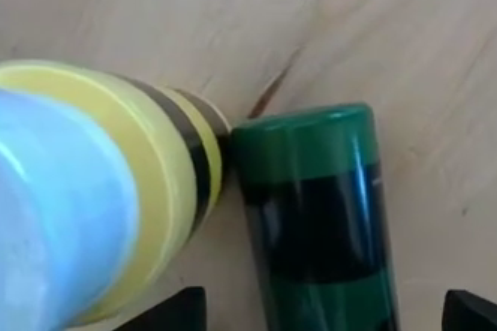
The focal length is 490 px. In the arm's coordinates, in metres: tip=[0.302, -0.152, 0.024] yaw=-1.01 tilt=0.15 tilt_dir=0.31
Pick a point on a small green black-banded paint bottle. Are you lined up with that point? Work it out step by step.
Small green black-banded paint bottle: at (322, 274)
Spot straight below the gripper: (323, 309)
Gap right in the picture: about -0.001 m
Gap up in the picture: about 0.009 m
Picture right, in the arm's axes = (cos(yaw), sin(yaw)) = (cos(-1.01), sin(-1.01)) = (0.532, -0.847)
Picture up, in the arm's axes = (-sin(yaw), cos(yaw)) = (0.847, 0.532)
Move = gap right * picture right + gap up * picture up = -0.001 * (0.532, -0.847) + 0.009 * (0.847, 0.532) = (0.007, 0.006) m
New position = tip + move = (0.302, -0.152) + (0.007, 0.006) = (0.309, -0.146) m
Length of the move = sqrt(0.007^2 + 0.006^2) = 0.009 m
Lined up (within 0.02 m)? 0.009 < 0.02, so yes
